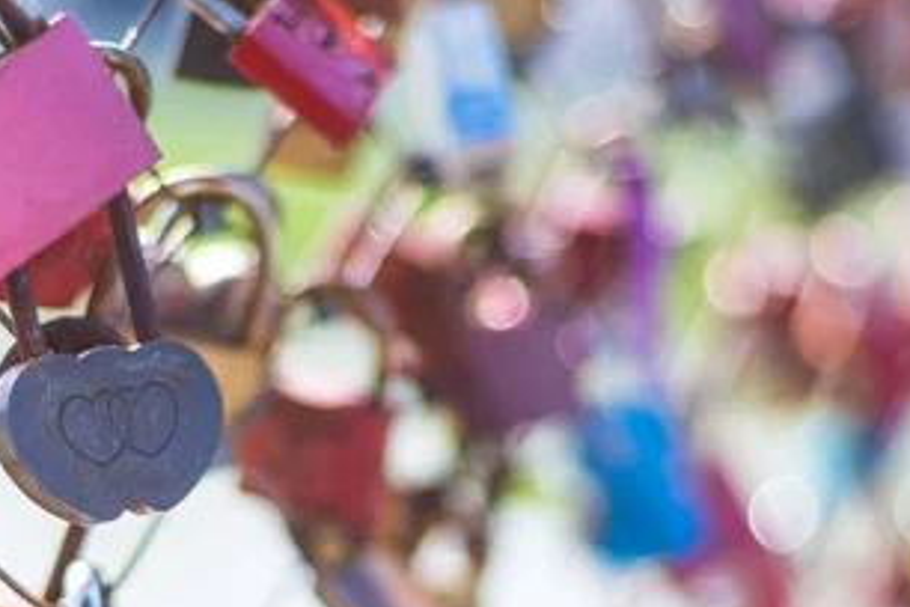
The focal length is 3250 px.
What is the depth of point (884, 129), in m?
1.072
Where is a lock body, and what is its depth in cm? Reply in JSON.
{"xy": [4, 165], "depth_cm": 54.3}
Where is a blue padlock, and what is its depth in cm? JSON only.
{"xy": [640, 477], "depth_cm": 85.6}
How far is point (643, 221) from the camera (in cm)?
86.9
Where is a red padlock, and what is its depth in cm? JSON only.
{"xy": [325, 438], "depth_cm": 69.1}
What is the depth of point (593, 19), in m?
0.885
